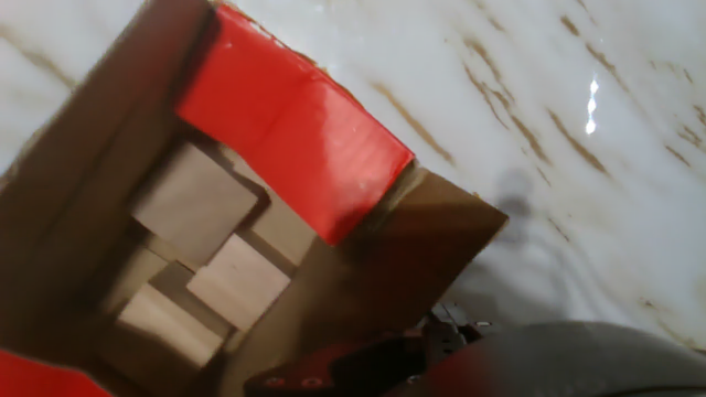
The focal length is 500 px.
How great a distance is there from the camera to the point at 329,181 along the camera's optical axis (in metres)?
0.241

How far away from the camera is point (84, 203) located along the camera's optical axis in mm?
252

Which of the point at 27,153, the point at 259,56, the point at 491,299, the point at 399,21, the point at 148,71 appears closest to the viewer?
the point at 27,153

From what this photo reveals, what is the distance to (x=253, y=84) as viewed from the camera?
24.2 centimetres

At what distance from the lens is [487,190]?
1.315 feet

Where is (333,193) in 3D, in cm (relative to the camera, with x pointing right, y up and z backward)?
(-1.3, 0.3, -24.1)

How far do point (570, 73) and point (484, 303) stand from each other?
19.7cm

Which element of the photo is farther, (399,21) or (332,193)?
(399,21)

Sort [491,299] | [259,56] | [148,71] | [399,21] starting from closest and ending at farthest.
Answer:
[148,71]
[259,56]
[399,21]
[491,299]

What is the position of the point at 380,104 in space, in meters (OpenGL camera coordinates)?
(0.015, 0.074, -0.383)

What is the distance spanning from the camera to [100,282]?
368 mm

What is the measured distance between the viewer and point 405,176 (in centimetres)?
24.6

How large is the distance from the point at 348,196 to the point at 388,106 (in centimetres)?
16.3

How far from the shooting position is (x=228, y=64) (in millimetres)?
238

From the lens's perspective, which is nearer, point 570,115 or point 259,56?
point 259,56

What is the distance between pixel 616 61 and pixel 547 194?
0.388 ft

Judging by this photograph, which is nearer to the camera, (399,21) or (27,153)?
(27,153)

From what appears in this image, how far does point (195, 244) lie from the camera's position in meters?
0.319

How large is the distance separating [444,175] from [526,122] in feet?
0.256

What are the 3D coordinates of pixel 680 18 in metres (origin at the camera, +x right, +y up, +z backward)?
(0.257, 0.147, -0.401)

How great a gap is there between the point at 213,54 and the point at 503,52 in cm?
24.1

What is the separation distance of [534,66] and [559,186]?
98mm

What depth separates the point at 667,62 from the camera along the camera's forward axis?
405mm
